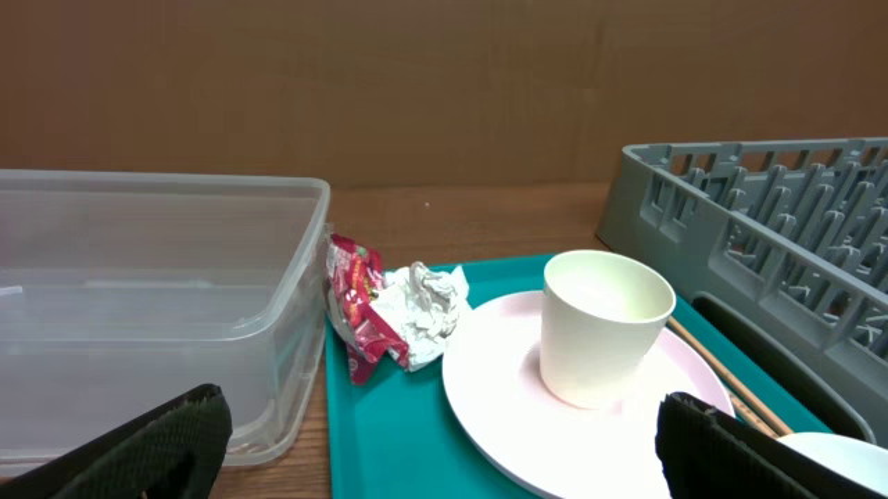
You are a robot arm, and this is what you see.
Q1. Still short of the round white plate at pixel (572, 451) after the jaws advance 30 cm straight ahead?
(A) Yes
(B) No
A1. (B)

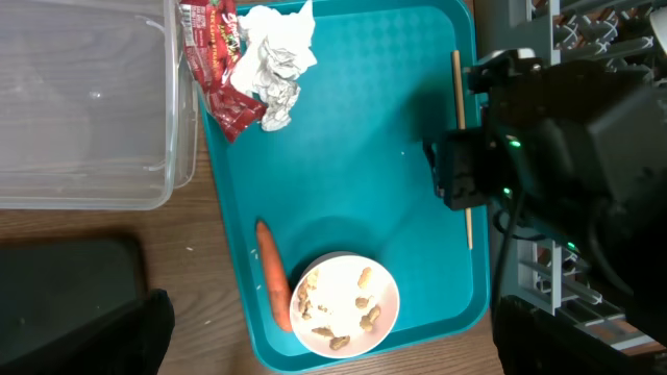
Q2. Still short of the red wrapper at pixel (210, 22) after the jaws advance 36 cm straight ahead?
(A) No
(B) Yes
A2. (A)

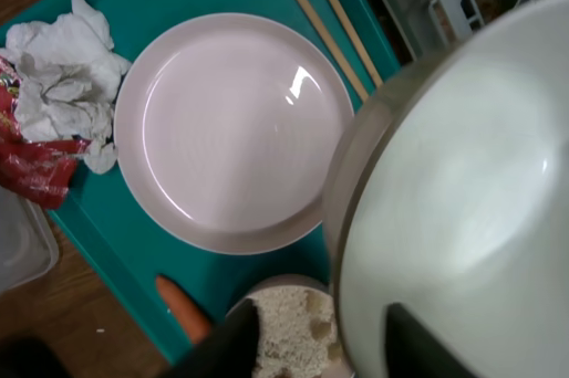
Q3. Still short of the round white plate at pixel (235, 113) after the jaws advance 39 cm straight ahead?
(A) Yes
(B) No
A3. (B)

